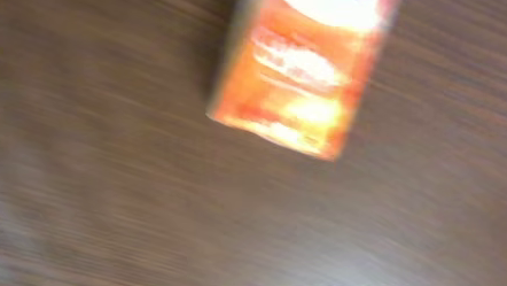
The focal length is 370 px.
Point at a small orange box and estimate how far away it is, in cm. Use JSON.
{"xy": [306, 33], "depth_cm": 14.0}
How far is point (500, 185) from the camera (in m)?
0.19
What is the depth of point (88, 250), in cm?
20.0
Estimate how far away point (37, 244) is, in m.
0.20
